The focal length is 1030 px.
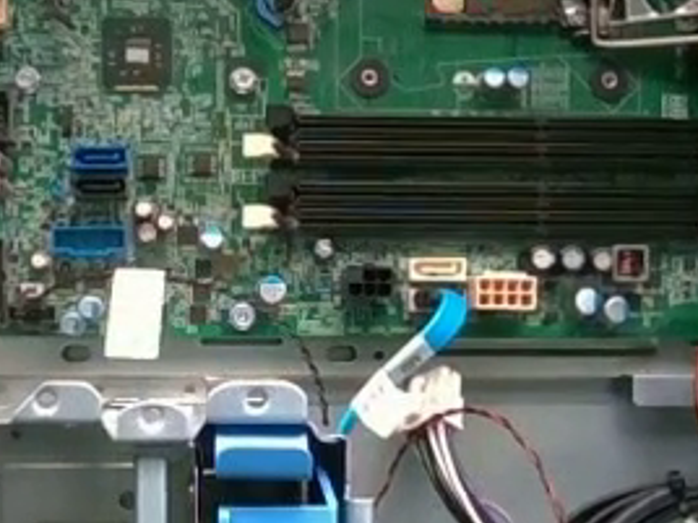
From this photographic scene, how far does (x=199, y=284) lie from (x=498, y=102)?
4.25 inches

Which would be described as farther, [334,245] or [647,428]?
[647,428]

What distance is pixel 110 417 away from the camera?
172 millimetres

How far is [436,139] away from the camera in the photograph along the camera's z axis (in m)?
0.33

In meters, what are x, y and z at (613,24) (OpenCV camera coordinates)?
(0.078, -0.070, 0.331)

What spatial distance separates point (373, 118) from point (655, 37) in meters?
0.09

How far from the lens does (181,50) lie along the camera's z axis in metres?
0.32

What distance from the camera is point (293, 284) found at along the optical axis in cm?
31.8

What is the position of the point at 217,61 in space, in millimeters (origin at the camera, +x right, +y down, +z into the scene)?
(-41, -61, 321)

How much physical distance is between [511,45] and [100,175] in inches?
5.24

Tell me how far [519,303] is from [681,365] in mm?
64

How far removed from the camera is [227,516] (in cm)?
17.3

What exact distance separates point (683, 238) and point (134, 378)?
0.577 feet

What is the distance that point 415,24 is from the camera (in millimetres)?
332

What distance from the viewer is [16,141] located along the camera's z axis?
12.11 inches

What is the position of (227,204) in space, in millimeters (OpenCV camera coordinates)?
(-37, -17, 317)

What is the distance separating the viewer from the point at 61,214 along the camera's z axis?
309 mm

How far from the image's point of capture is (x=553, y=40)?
337 millimetres
